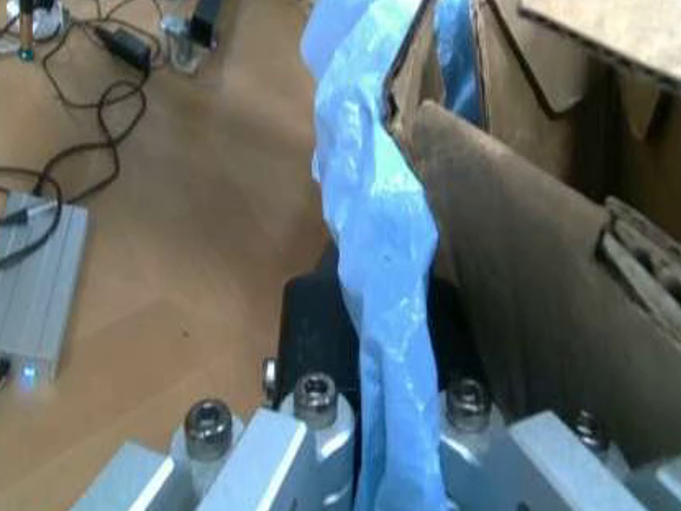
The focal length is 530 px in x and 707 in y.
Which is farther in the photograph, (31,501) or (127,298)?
(127,298)

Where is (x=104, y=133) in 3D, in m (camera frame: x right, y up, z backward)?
(-0.503, 0.193, -1.110)

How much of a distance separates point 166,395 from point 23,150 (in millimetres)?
479

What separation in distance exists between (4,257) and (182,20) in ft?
2.106

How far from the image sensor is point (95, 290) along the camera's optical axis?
3.024 ft

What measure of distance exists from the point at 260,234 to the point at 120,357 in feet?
1.214

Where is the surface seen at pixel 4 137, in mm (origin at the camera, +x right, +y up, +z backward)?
(-654, 172, -1001)

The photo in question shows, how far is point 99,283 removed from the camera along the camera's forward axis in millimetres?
932

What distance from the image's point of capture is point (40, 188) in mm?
979

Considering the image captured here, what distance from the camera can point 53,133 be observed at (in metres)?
1.054

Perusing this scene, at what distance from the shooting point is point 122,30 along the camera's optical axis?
1.264 meters

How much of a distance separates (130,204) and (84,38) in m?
0.400

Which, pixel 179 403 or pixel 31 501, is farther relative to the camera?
pixel 179 403

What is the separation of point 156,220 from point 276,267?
0.254 m

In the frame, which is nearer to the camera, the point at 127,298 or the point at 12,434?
the point at 12,434

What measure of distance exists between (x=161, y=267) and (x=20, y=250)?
242mm

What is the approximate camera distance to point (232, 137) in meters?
1.268

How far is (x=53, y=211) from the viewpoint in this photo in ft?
2.992

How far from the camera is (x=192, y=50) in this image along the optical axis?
1.286m

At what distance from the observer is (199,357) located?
0.943 m

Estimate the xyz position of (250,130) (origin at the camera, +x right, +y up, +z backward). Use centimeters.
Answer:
(-22.3, 22.9, -130.5)
